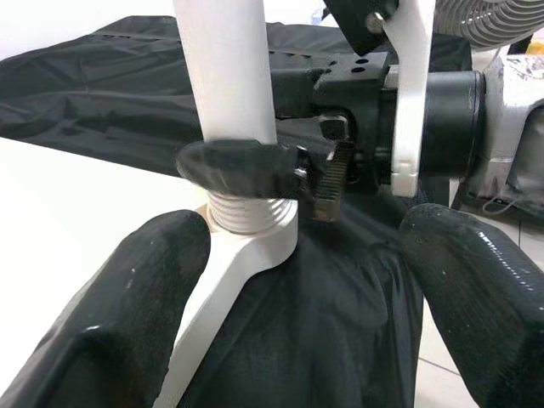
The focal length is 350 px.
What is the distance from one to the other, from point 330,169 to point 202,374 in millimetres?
110

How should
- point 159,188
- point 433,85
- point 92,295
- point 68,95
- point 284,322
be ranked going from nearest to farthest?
point 92,295, point 433,85, point 284,322, point 159,188, point 68,95

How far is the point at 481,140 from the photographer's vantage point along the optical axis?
0.131 metres

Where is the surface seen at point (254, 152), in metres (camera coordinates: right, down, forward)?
(-0.008, -0.021, 0.143)

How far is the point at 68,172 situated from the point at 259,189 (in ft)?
0.571

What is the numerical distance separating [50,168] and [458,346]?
27.4 cm

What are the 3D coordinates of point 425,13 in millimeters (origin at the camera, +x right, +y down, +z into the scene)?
(48, -60, 108)

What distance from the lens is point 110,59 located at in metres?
0.444

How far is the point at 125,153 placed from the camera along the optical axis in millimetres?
286

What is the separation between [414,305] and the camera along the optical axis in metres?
0.178

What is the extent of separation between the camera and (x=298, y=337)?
0.168 m

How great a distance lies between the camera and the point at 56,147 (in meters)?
0.302

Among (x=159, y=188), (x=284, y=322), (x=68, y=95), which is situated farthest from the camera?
(x=68, y=95)

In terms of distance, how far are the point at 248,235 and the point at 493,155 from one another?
115 mm

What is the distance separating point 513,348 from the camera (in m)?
0.058

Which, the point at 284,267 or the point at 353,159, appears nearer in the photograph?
the point at 353,159

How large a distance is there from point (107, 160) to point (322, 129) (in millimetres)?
204

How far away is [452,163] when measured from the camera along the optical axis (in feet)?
0.451

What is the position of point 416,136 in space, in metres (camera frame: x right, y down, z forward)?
(0.053, -0.024, 0.127)

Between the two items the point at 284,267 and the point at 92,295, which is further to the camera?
the point at 284,267

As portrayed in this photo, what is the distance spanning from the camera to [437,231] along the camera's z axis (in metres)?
0.081

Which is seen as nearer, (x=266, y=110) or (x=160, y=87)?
(x=266, y=110)

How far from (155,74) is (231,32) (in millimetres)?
301
